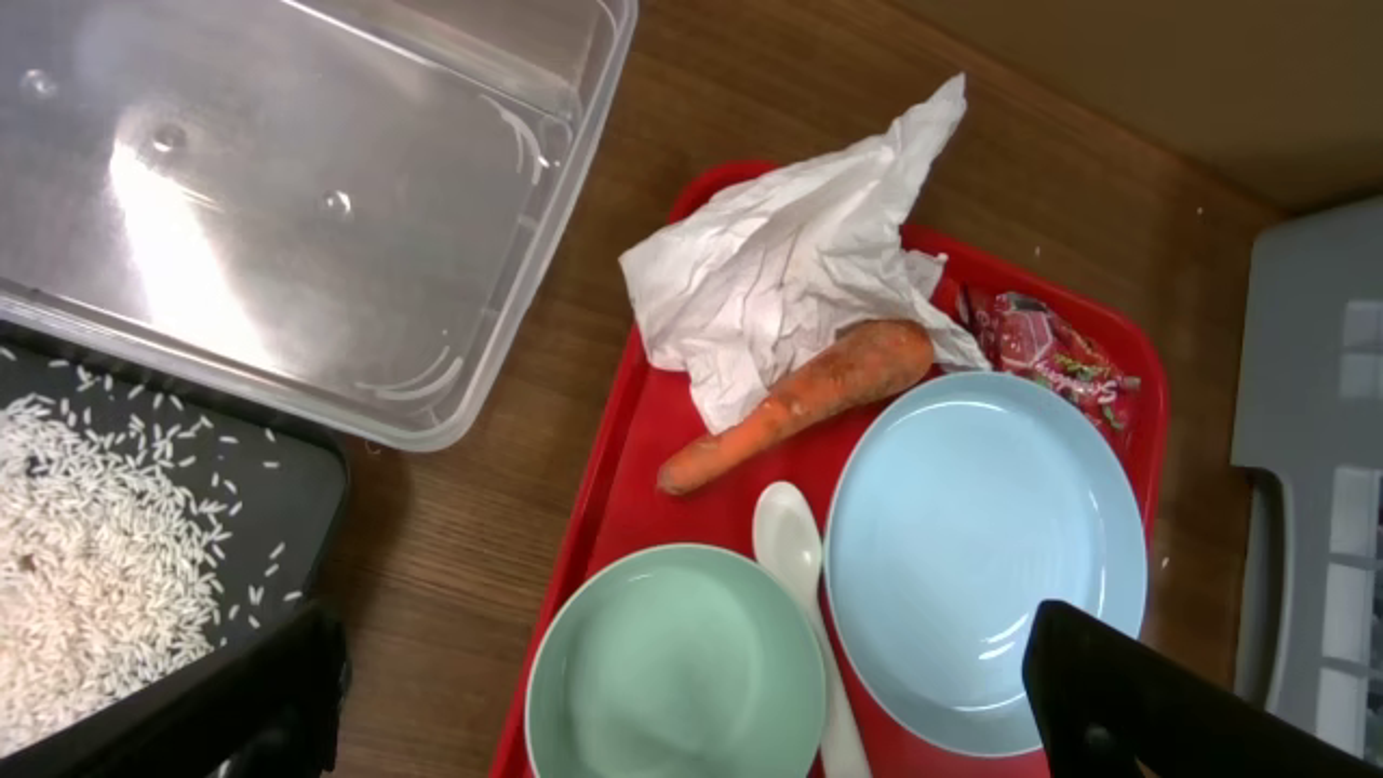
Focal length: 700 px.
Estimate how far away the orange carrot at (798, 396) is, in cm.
32.9
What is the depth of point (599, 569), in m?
0.31
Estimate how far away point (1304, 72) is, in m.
0.36
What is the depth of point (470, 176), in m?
0.32
